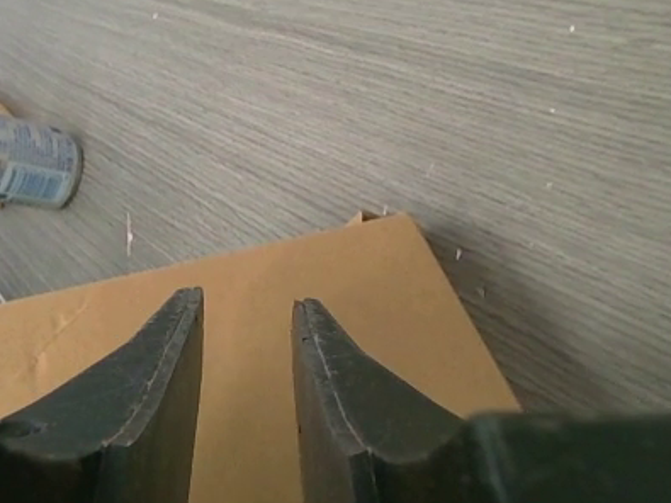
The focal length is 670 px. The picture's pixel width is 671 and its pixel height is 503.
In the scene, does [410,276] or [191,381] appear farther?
[410,276]

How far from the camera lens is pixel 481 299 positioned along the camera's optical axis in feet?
0.725

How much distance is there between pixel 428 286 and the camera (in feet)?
0.657

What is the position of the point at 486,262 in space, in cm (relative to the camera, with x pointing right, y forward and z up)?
(4.8, 22.1, -0.3)

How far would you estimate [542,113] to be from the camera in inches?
8.45

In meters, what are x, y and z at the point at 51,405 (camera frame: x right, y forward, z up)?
(-0.036, 0.081, -0.019)

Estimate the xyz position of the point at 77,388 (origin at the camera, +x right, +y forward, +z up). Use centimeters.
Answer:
(-3.5, 8.7, -1.9)

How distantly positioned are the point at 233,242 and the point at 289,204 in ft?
0.122

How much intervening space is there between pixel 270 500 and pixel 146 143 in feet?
0.821

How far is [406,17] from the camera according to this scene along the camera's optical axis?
0.251 metres

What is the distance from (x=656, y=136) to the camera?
0.634 ft

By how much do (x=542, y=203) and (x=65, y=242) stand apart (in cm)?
29.9

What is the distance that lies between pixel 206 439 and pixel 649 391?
0.118m

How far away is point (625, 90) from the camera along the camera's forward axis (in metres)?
0.200

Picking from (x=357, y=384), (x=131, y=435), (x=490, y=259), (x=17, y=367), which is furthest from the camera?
(x=490, y=259)

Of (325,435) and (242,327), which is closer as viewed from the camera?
(325,435)

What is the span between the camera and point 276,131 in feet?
0.952

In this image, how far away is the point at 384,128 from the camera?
9.95 inches

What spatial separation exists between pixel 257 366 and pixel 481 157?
10.7 centimetres

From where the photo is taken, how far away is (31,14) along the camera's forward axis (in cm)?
47.8

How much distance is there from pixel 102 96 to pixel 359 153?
20.9cm

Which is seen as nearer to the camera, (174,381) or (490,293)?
(174,381)

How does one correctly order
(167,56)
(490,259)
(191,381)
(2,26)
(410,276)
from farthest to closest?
(2,26)
(167,56)
(490,259)
(410,276)
(191,381)
